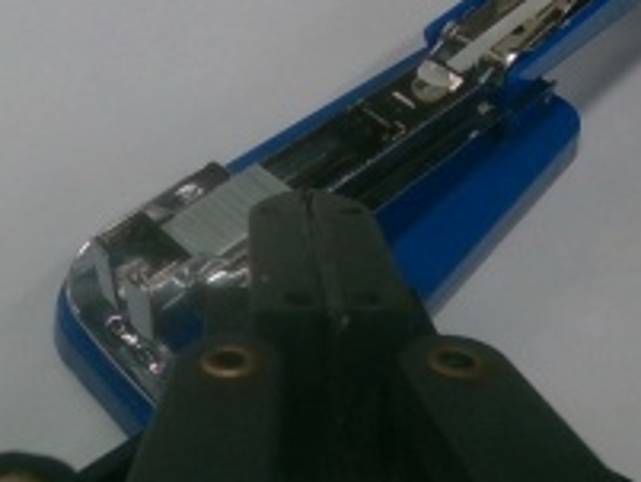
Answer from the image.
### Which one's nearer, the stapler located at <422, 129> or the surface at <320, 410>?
surface at <320, 410>

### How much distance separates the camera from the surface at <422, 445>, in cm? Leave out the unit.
6.7

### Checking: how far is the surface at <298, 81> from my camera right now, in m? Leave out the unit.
0.197

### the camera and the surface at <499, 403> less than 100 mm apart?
Yes

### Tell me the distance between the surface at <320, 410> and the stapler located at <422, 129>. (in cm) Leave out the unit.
8.3

